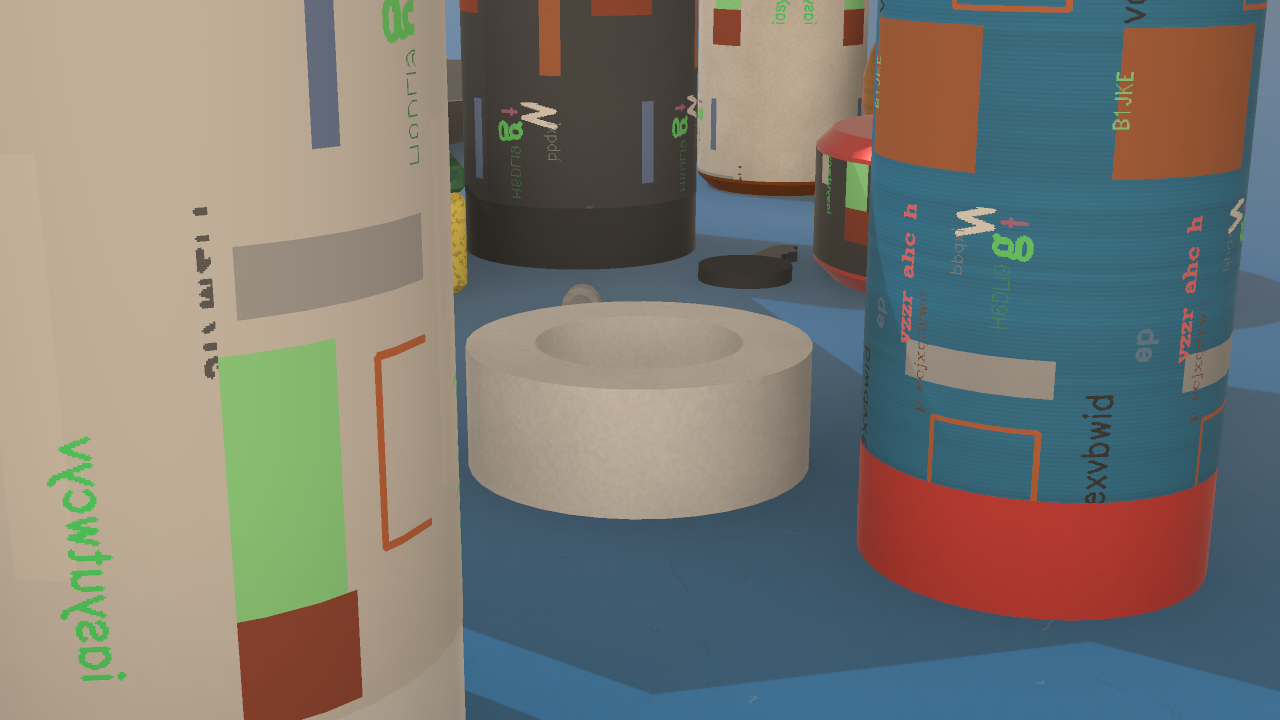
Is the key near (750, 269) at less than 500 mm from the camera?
Yes
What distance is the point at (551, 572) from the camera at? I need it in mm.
203 mm
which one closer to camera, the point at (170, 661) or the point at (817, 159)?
The point at (170, 661)
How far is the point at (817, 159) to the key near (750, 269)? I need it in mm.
31 mm
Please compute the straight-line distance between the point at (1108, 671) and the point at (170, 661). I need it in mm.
104 mm
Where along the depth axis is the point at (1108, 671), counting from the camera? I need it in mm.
176 mm
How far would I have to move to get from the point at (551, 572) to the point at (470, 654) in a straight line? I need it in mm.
25 mm
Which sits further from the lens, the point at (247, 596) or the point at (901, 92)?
The point at (901, 92)
